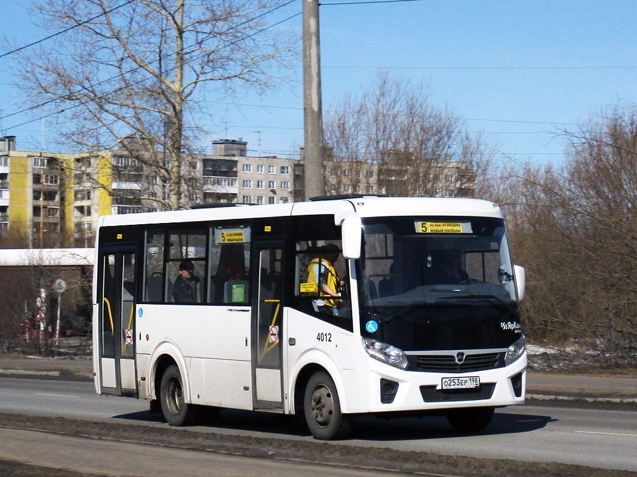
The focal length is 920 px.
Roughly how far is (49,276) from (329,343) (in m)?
26.7

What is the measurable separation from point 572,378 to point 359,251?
437 inches

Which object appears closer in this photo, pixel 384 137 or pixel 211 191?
pixel 211 191

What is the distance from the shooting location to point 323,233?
10.8 meters

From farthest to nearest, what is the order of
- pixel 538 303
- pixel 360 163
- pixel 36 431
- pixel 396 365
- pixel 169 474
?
1. pixel 360 163
2. pixel 538 303
3. pixel 36 431
4. pixel 396 365
5. pixel 169 474

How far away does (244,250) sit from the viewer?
1209 cm

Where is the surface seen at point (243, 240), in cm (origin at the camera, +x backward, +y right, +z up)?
(-1212, -98, -3)

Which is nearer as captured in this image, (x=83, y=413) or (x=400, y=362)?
(x=400, y=362)

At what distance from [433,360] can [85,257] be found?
25268mm

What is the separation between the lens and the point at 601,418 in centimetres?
1327

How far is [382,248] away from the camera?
33.9 ft

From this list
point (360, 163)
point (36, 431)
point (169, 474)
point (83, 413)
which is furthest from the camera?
point (360, 163)

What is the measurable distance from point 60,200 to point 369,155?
12.9 metres

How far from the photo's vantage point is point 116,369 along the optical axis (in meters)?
14.2

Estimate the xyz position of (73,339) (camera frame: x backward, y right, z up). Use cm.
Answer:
(-3666, -971, -402)

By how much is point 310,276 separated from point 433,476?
3538 mm

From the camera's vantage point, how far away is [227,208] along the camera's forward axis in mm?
12575

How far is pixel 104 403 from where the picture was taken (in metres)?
18.4

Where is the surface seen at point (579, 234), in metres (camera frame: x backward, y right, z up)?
(-20.39, 5.78, 0.10)

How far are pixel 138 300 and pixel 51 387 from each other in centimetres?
1095

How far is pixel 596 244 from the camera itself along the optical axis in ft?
65.6

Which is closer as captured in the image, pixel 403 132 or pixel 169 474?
pixel 169 474

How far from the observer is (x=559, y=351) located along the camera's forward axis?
21.7m
